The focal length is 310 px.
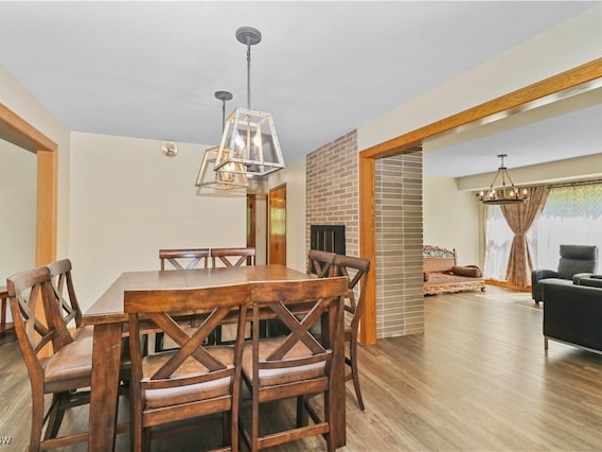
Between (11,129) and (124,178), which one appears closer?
(11,129)

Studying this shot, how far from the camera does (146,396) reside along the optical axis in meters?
1.27

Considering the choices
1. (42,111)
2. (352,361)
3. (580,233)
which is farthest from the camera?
(580,233)

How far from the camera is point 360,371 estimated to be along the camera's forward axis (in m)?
2.72

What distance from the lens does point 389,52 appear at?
204 cm

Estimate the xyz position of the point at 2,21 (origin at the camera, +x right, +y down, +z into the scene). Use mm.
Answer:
(-1659, -1133, 1668)

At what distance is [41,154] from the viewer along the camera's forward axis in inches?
120

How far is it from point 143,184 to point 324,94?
2.59 m

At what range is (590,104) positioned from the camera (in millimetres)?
2990

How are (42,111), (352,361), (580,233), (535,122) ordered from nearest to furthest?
(352,361), (42,111), (535,122), (580,233)

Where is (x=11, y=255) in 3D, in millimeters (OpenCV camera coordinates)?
(-3467, 348, 3591)

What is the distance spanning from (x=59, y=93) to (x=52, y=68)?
492 millimetres

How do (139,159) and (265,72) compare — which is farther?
(139,159)

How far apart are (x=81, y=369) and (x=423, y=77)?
9.33 ft

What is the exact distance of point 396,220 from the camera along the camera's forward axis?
145 inches

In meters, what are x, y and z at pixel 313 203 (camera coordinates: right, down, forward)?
(0.17, -0.34, 4.60)

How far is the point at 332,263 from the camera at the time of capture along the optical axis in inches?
99.4

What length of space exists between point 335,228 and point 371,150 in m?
1.11

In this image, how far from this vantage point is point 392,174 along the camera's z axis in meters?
3.71

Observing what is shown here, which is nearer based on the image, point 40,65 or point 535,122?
point 40,65

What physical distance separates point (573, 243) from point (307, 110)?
6.24 metres

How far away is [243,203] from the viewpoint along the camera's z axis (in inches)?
174

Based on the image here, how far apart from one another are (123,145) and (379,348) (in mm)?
3829
